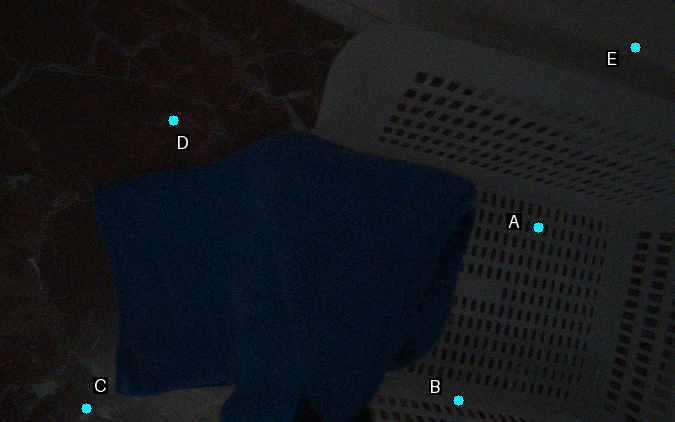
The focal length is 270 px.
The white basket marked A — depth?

0.267 m from the camera.

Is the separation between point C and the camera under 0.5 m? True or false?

True

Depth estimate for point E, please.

I'd say 0.221 m.

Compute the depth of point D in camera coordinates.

Approximately 0.233 m.

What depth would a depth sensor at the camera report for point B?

I'd estimate 0.245 m.

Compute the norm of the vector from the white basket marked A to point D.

0.347 m or so.

